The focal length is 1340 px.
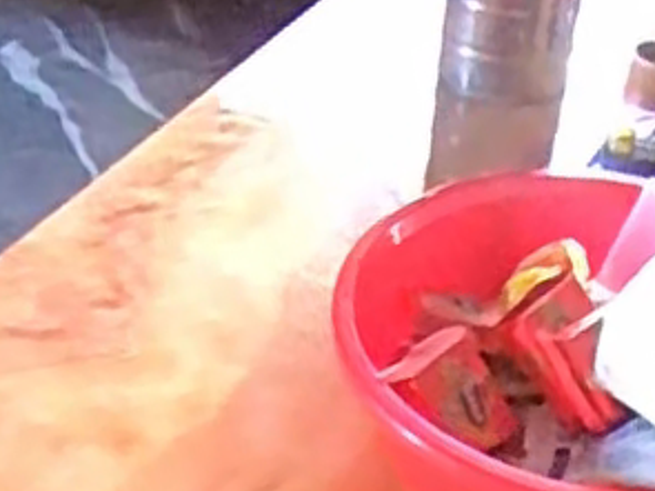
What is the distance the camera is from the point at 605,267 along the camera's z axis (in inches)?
33.72

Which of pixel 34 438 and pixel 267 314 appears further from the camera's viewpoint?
pixel 267 314

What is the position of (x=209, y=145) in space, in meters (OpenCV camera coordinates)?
(-0.093, -0.079, 1.083)

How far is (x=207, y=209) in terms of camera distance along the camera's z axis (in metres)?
1.04

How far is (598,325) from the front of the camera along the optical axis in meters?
0.74

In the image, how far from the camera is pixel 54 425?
2.740ft

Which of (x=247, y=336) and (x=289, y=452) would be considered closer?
(x=289, y=452)

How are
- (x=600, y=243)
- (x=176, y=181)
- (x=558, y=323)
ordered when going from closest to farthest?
1. (x=558, y=323)
2. (x=600, y=243)
3. (x=176, y=181)

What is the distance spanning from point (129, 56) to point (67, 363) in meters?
1.60

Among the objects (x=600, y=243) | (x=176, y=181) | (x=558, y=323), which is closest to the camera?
(x=558, y=323)

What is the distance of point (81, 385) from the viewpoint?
0.87 meters

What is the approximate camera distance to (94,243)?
0.98 metres

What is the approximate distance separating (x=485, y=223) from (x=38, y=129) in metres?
1.38

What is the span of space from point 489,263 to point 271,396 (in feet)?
0.53

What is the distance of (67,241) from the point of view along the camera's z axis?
3.222 feet

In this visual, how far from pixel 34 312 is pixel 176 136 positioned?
229 mm

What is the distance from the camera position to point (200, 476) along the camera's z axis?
78.6cm

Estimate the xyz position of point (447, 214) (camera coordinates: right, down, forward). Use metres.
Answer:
(0.078, -0.020, 0.868)

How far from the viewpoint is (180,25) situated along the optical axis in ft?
8.13

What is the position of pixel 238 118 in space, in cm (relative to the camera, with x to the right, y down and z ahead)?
(-7.2, -10.2, 110.5)

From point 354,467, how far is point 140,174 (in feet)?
1.19

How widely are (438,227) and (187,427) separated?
20.3 centimetres

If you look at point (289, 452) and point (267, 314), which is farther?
point (267, 314)
